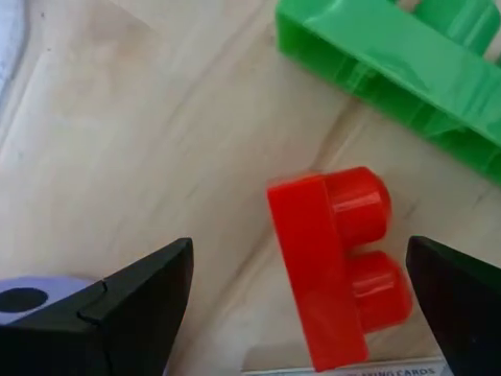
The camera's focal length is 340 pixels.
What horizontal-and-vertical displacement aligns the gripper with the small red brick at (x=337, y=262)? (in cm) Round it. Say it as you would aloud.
Right one centimetre / down zero centimetres
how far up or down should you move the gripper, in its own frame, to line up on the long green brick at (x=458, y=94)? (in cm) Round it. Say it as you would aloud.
Up five centimetres
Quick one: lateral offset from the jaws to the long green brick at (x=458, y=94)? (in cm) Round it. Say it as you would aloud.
Right four centimetres
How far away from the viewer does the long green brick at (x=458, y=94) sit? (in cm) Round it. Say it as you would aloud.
Nine centimetres
